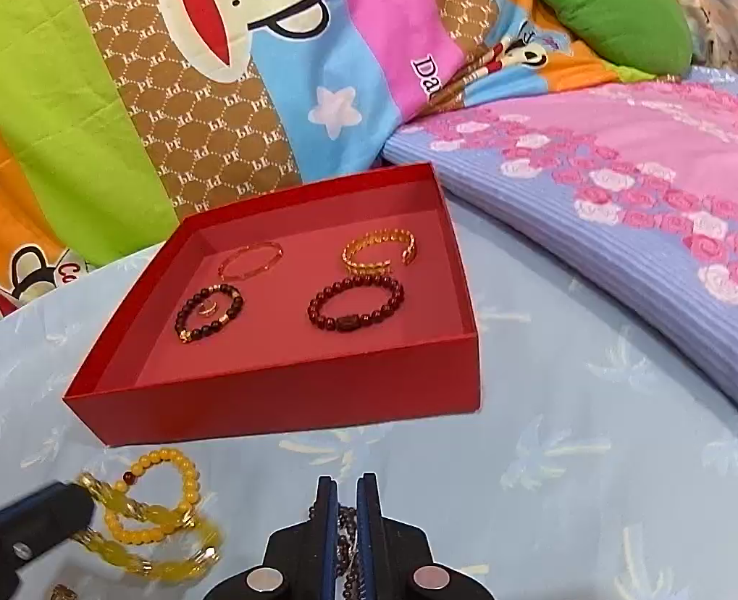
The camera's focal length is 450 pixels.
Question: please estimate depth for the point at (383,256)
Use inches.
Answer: 13.9

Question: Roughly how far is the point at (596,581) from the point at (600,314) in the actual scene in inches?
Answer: 6.4

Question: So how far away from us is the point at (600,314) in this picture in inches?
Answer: 9.9

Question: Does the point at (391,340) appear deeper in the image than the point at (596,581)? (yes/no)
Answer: yes

